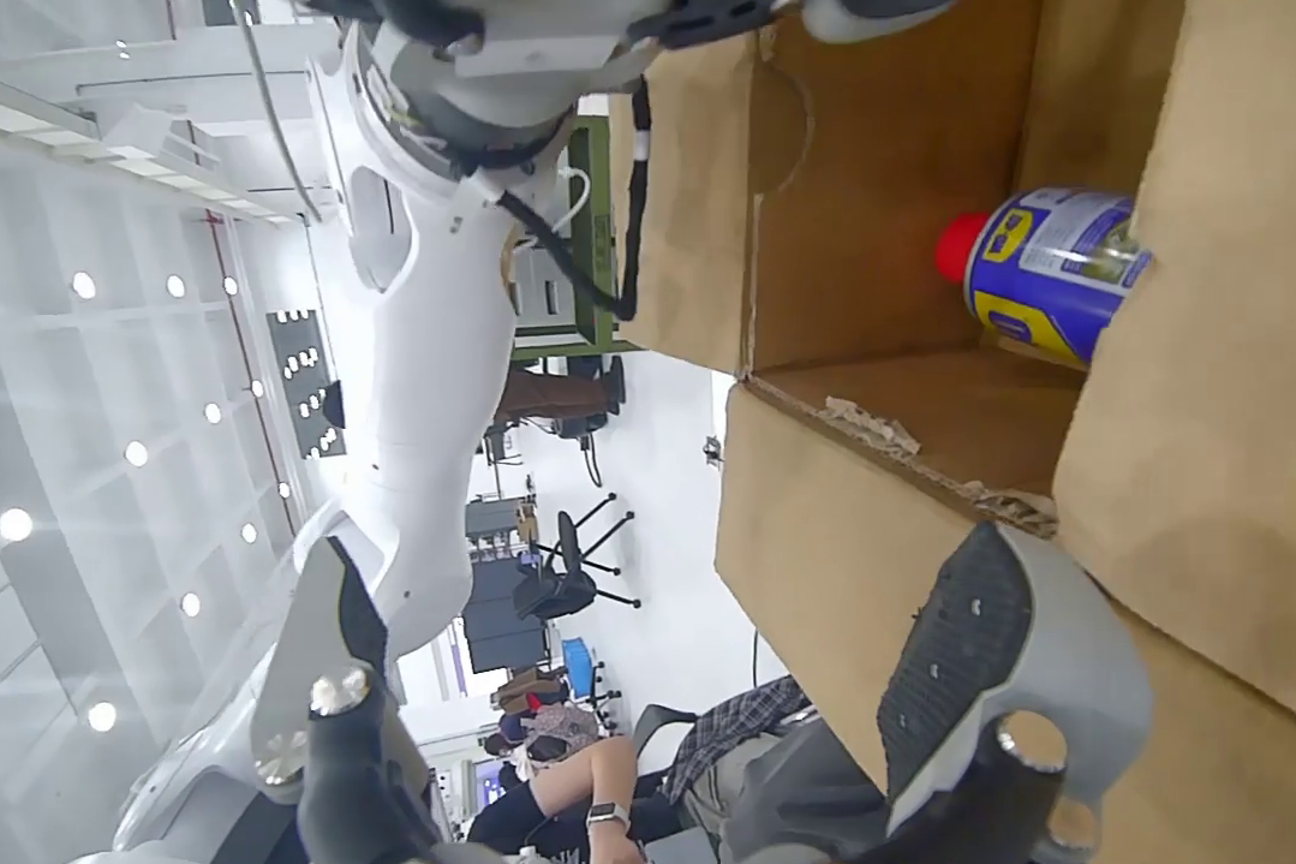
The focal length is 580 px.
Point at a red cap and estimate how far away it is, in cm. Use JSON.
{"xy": [954, 245], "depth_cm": 27.4}
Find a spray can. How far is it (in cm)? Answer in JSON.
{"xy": [1045, 268], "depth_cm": 21.8}
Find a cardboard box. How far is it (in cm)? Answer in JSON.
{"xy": [1242, 457], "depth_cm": 9.4}
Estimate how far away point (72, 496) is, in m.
3.808
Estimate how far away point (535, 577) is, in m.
3.792
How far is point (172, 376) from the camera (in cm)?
484.9
